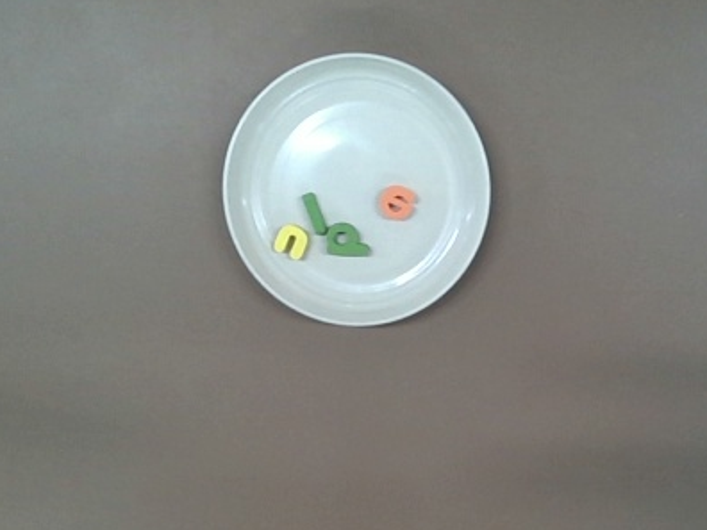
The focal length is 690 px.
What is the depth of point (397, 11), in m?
0.50
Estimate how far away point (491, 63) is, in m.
0.51
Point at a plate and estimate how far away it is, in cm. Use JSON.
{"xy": [359, 132], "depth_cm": 52.1}
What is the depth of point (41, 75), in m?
0.53
